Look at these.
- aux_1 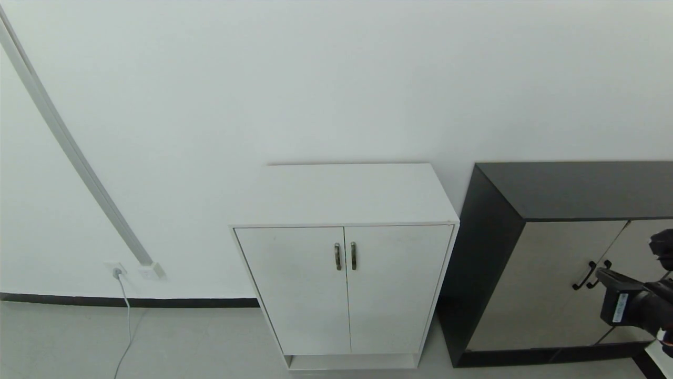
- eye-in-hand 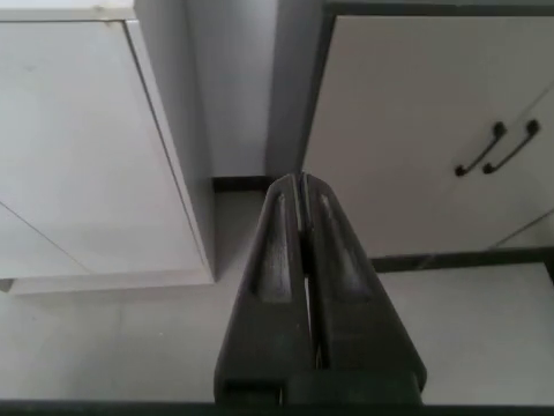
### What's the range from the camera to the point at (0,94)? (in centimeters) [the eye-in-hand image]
43.1cm

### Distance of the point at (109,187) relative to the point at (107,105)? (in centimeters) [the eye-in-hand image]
19.6cm

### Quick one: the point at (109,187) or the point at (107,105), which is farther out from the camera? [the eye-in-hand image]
the point at (109,187)

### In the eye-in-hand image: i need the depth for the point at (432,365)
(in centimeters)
110.9cm

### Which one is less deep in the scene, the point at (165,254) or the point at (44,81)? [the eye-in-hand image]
the point at (44,81)

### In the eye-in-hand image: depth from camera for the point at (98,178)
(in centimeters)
59.0cm

